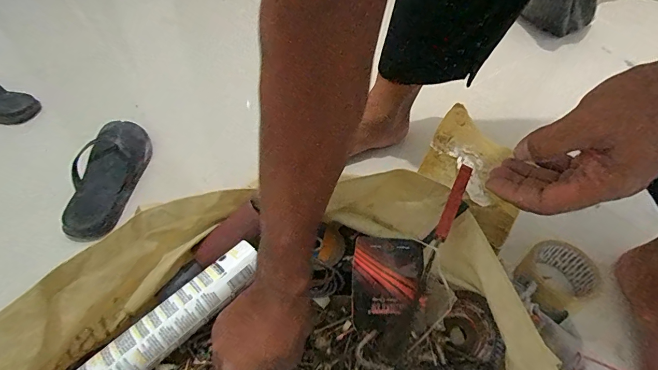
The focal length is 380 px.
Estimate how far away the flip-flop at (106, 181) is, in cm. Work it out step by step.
Edge pixels: (132, 122), (70, 239)
Physical span ≈ 21.3 cm
Span in the image = √((132 - 70)² + (239 - 122)²) = 132 px
Distance = focal length · physical span / span in the image = 380 · 21.3 / 132 = 61.3 cm
